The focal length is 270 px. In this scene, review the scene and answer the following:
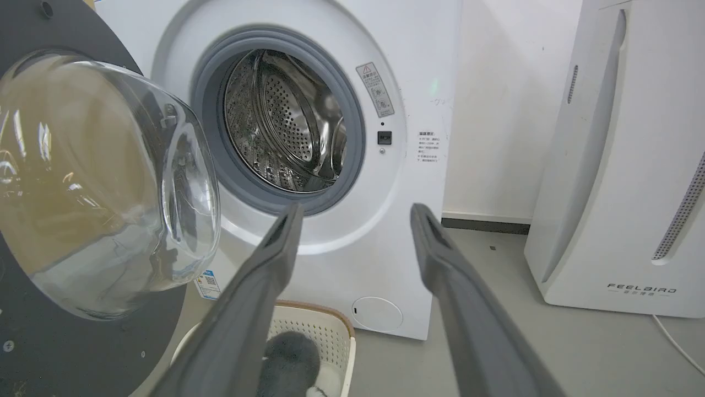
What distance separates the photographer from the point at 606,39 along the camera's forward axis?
45.0cm

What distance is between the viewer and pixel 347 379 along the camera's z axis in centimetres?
39.9

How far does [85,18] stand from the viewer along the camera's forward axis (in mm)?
283

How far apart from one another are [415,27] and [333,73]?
5.11 inches

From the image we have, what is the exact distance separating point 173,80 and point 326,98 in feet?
1.344

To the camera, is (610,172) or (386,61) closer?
(386,61)

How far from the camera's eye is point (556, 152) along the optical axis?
0.641m

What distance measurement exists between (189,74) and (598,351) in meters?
1.003

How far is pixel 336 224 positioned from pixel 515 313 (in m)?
0.525

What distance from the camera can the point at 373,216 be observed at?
19.73 inches

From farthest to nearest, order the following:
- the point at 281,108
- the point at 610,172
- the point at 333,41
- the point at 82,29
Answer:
the point at 281,108 → the point at 610,172 → the point at 333,41 → the point at 82,29

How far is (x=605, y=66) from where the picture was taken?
45.7 centimetres

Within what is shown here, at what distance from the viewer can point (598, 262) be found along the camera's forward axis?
1.911 feet

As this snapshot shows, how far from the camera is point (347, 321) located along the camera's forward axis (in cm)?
50.6

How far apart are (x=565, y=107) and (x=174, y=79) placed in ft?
2.660

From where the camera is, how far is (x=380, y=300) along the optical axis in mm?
570

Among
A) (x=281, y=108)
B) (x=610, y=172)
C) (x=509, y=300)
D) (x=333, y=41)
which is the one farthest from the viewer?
(x=281, y=108)

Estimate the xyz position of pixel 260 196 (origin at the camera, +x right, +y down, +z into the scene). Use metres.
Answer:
(-0.193, 0.001, 0.567)

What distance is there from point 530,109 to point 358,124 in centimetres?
62.9

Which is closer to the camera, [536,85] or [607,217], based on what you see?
[607,217]

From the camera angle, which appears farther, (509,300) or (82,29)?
(509,300)

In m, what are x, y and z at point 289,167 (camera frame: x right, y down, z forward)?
(-0.208, -0.093, 0.896)

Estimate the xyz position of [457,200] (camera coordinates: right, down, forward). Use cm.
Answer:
(37.3, 1.9, 95.9)
